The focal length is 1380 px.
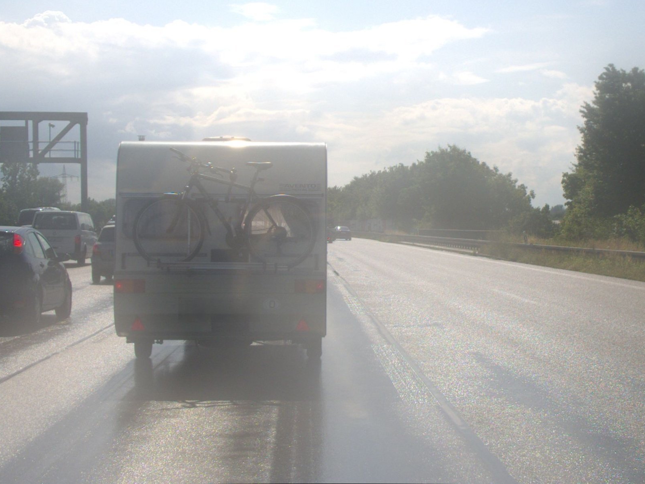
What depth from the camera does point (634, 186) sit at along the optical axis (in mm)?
60674

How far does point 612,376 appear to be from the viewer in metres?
14.0

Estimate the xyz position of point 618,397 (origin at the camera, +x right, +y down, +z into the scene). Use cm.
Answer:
(266, 139, 1244)

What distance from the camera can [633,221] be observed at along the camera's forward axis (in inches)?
2233

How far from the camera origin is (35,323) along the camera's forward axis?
19.2 m

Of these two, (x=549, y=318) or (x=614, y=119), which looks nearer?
(x=549, y=318)

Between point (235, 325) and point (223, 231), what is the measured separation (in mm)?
932

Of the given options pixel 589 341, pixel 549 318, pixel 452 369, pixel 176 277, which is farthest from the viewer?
pixel 549 318

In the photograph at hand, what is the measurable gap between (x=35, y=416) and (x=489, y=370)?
5.29m

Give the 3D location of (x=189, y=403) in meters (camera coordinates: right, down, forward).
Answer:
(-1.12, 1.35, 11.67)

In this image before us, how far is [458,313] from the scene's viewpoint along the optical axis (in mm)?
23897

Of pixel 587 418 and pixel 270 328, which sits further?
pixel 270 328

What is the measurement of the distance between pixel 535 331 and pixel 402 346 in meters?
3.43

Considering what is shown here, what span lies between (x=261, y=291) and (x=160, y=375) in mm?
1300

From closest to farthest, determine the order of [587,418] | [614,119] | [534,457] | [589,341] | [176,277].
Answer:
1. [534,457]
2. [587,418]
3. [176,277]
4. [589,341]
5. [614,119]

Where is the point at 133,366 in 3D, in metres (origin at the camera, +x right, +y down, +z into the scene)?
(-1.85, 1.22, 13.55)

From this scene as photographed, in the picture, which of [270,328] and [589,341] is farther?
[589,341]

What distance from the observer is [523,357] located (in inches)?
629

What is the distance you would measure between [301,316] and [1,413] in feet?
11.7

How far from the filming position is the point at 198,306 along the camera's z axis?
44.9 feet

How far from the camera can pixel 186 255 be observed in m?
13.6

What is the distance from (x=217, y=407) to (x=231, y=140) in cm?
411

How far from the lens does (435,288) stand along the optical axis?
32.7 metres
